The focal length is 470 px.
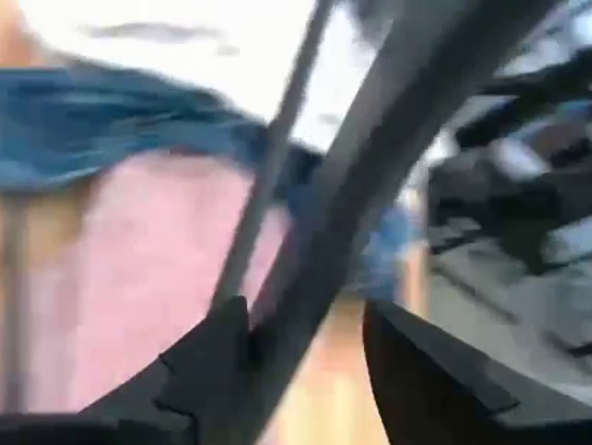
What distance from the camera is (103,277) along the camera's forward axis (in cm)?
35.9

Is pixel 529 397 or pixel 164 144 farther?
pixel 164 144

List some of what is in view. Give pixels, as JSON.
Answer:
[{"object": "bar", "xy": [307, 325]}]

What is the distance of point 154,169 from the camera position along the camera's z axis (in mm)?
411

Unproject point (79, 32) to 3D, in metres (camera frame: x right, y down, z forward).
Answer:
(-0.204, -0.178, 0.437)

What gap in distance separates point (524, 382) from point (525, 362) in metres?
2.82

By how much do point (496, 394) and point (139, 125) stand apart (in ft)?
1.32

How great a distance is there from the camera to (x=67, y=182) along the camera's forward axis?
38.9cm

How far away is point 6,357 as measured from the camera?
0.31 meters

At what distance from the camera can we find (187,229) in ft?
1.35

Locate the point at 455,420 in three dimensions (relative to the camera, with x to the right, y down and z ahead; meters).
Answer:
(0.023, 0.028, 0.067)

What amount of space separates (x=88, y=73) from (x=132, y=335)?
235 mm

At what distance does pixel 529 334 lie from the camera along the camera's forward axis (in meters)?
2.68

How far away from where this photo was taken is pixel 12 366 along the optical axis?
0.31m

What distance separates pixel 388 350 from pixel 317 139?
16.52 inches

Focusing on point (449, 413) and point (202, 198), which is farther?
point (202, 198)

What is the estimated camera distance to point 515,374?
7.0cm

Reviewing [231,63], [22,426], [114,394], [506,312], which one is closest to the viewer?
[22,426]
